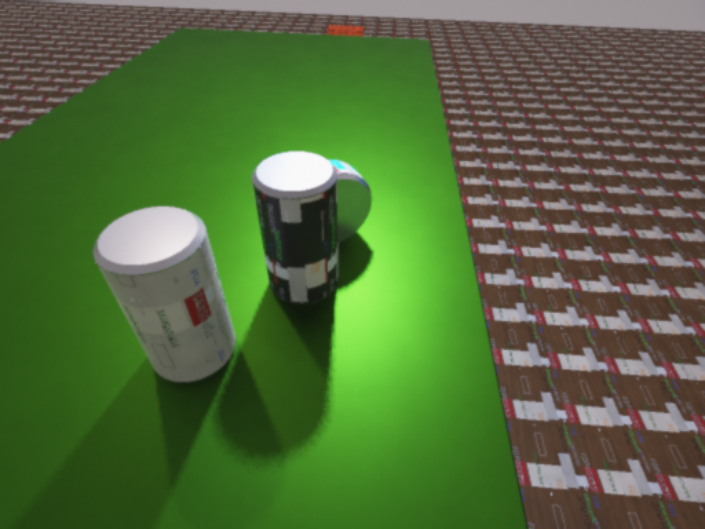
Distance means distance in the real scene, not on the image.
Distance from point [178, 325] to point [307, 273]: 4.5in
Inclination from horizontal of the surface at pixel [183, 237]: 1 degree
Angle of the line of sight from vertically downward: 47 degrees
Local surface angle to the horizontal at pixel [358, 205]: 90 degrees
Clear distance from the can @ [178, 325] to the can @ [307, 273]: 1.9in
